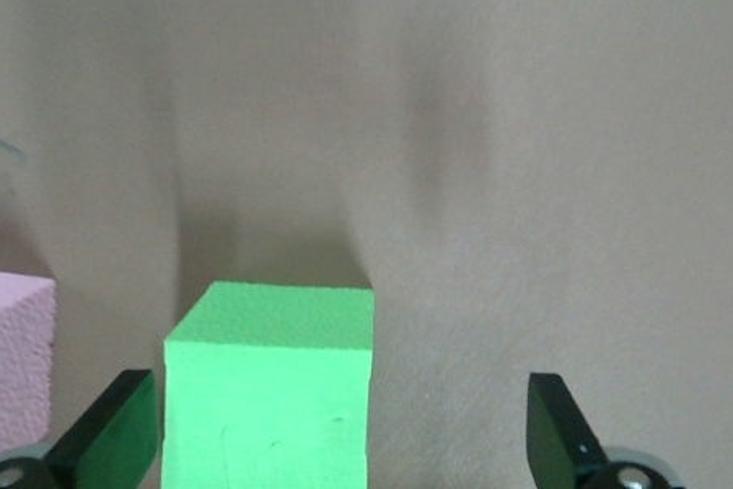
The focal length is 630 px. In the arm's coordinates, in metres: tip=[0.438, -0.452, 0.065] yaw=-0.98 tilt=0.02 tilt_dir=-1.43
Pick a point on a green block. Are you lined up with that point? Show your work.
Green block: pixel (271, 432)
Going straight down, the gripper lands at: (342, 402)
Error right in the picture ≈ -0.019 m
Error up in the picture ≈ -0.007 m
Picture right, in the arm's axes = (cos(yaw), sin(yaw)) = (cos(-0.98), sin(-0.98)) = (0.557, -0.830)
Picture up, in the arm's axes = (-sin(yaw), cos(yaw)) = (0.830, 0.557)
Move = error right · picture right + error up · picture up = -0.019 · (0.557, -0.830) + (-0.007) · (0.830, 0.557) = (-0.016, 0.012) m
Target = tip + move = (0.438, -0.452) + (-0.016, 0.012) = (0.422, -0.440) m
Distance to move = √((-0.016)² + 0.012²) = 0.02000 m
Lined up (within 0.02 m)? 0.02000 ≥ 0.02, so no
